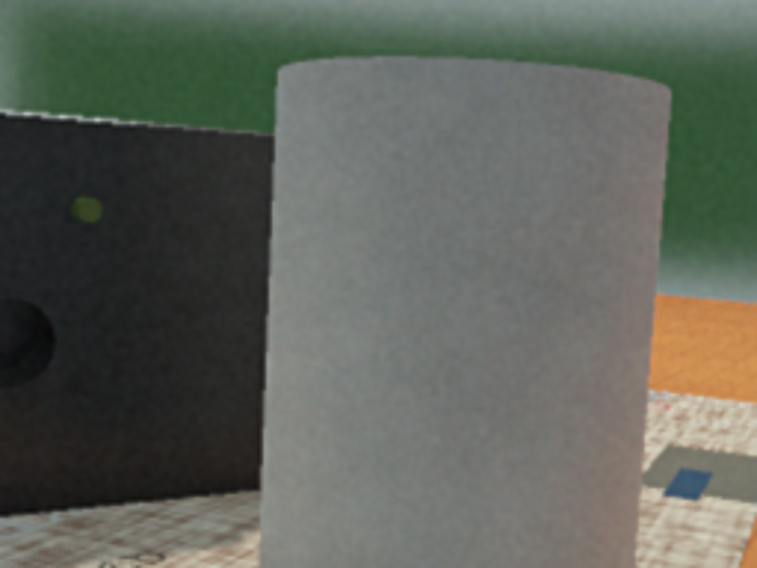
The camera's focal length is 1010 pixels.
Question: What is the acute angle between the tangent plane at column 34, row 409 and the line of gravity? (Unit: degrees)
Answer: About 0°.

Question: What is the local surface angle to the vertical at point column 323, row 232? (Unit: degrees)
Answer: About 0°.

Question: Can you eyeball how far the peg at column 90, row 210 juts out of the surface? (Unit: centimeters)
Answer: About 0.7 cm.

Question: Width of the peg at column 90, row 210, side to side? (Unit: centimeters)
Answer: About 0.5 cm.

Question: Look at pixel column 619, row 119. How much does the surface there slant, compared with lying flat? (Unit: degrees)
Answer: About 90°.

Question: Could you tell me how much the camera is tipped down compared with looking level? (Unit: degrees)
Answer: About 5°.

